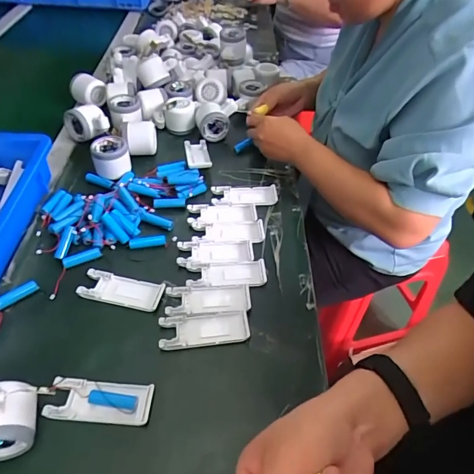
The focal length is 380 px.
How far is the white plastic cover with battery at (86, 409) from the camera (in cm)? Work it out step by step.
Edges: (44, 405), (149, 414)
True span ~ 10.8 cm
Span in pixels = sqrt((149 - 44)**2 + (414 - 405)**2) = 105 px
Depth = focal length * true span / span in pixels = 380 * 10.8 / 105 = 39.1 cm
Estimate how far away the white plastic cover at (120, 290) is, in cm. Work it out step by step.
Edges: (77, 287), (158, 304)
True span ~ 10.5 cm
Span in pixels = sqrt((158 - 77)**2 + (304 - 287)**2) = 83 px
Depth = focal length * true span / span in pixels = 380 * 10.5 / 83 = 48.1 cm
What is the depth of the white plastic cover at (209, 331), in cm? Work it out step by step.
Edges: (158, 341), (250, 334)
True span ~ 10.8 cm
Span in pixels = sqrt((250 - 158)**2 + (341 - 334)**2) = 92 px
Depth = focal length * true span / span in pixels = 380 * 10.8 / 92 = 44.6 cm
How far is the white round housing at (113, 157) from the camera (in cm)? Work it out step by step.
Edges: (111, 135), (111, 180)
True span ~ 7.5 cm
Span in pixels = 180 - 135 = 45 px
Depth = focal length * true span / span in pixels = 380 * 7.5 / 45 = 63.3 cm
